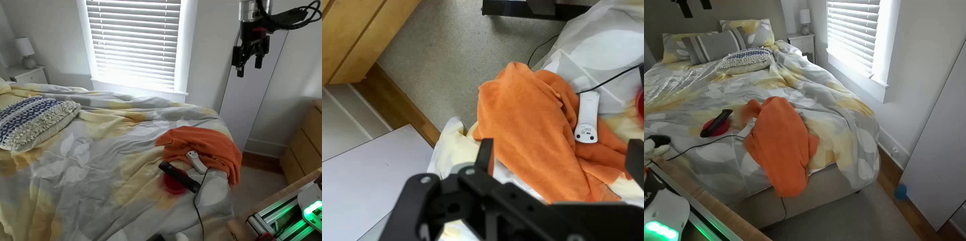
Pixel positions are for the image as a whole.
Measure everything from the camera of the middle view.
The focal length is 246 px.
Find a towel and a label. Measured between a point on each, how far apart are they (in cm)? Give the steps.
Towel: pixel (527, 127), depth ≈ 60.6 cm
Label: pixel (586, 130), depth ≈ 61.6 cm
Offset across the image ≈ 14.8 cm
Depth offset = 61.6 − 60.6 = 1.0 cm
Straight-line distance = √(offset across the image² + depth offset²) = √(14.8² + 1.0²) = 14.8 cm
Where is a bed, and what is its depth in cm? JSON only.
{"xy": [618, 50], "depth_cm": 58.8}
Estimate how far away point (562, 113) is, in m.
0.602
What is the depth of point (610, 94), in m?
0.614
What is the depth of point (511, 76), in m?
0.700
